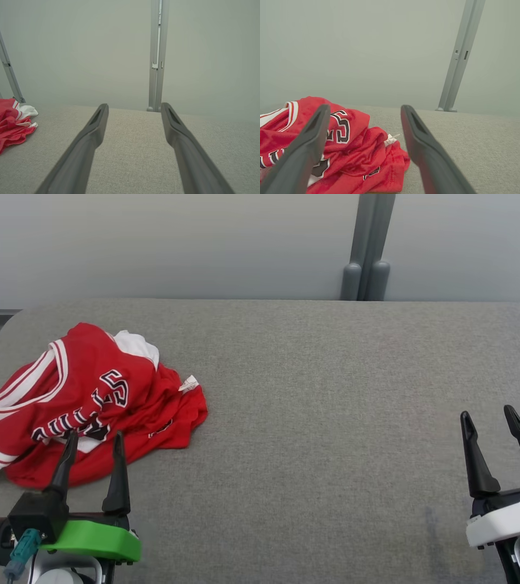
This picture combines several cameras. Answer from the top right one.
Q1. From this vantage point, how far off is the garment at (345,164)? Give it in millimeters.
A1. 231 millimeters.

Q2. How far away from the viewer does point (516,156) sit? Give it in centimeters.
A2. 36.8 centimeters.

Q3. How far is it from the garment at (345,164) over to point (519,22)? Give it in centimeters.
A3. 85.2 centimeters.

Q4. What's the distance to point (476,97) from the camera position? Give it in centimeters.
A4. 87.2 centimeters.

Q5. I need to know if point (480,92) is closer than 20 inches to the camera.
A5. No.

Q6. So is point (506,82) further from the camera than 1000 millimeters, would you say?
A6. No.

